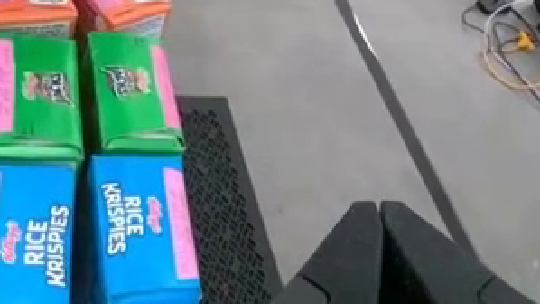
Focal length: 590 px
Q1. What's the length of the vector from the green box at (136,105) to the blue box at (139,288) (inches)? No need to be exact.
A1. 4

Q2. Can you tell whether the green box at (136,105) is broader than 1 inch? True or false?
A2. true

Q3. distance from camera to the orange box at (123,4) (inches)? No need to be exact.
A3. 13

